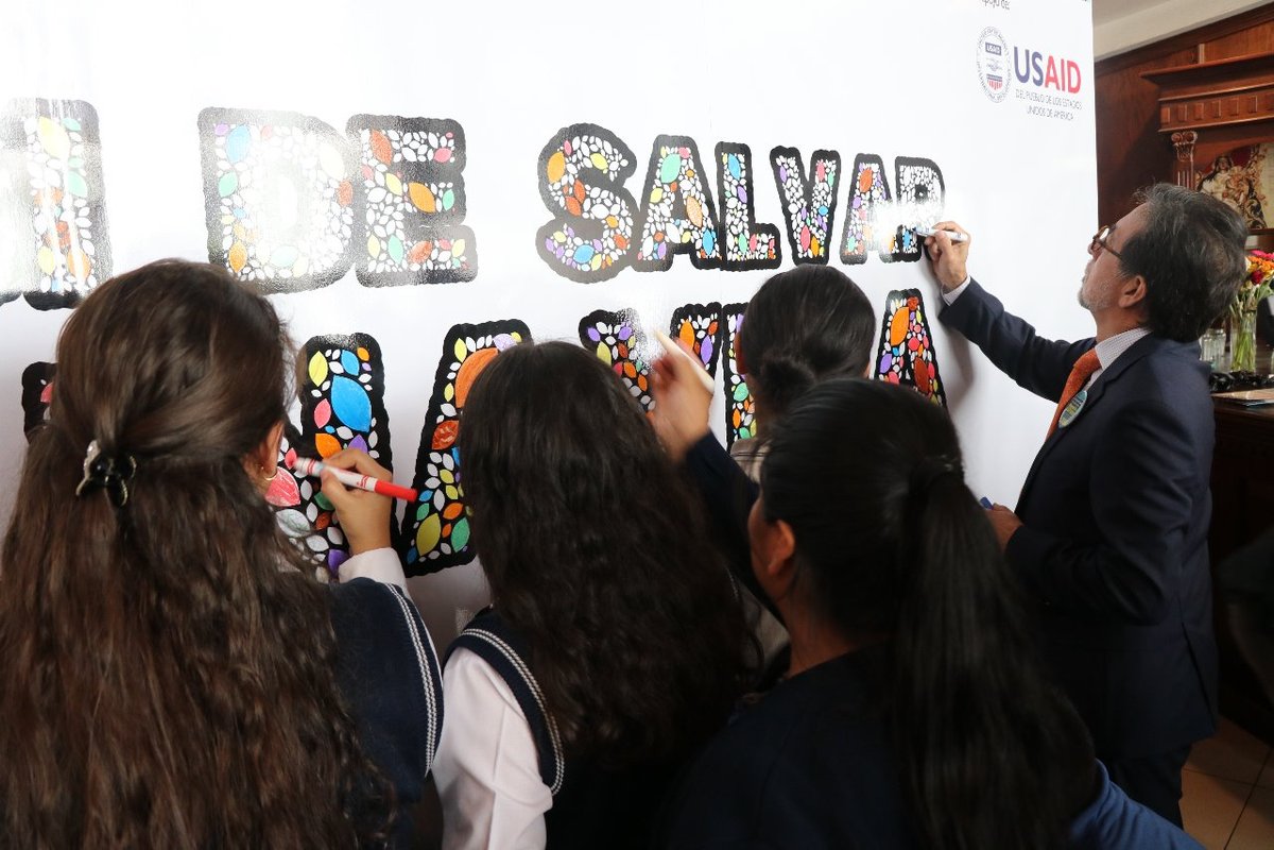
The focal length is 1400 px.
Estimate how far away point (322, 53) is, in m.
1.640
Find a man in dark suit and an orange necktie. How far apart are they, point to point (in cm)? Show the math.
Man in dark suit: pixel (1120, 479), depth ≈ 178.8 cm
Orange necktie: pixel (1075, 383), depth ≈ 211.2 cm
Difference across the image ≈ 14.0 cm
Depth difference = 211.2 - 178.8 = 32.4 cm
Distance = √(difference across the image² + depth difference²) = √(14.0² + 32.4²) = 35.3 cm
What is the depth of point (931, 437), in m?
1.274
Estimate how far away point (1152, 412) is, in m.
1.783
